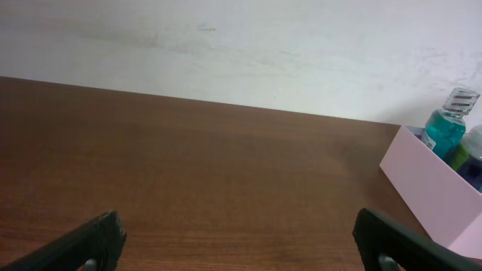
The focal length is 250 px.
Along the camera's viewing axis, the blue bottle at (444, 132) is thirty-seven centimetres out.
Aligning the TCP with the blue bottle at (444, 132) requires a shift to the right.
